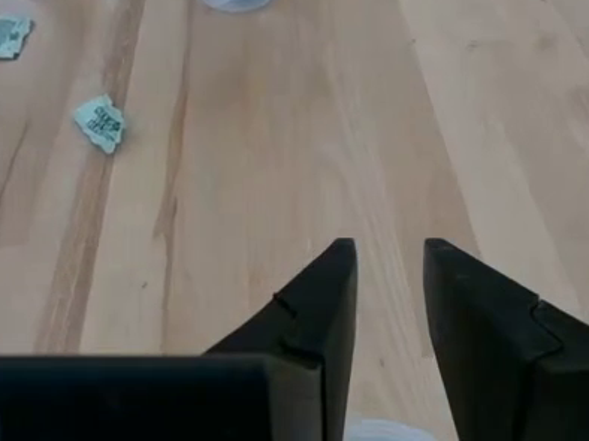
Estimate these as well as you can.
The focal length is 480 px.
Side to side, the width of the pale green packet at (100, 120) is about 2.9 cm.
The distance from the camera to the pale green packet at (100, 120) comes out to 35.8 cm.
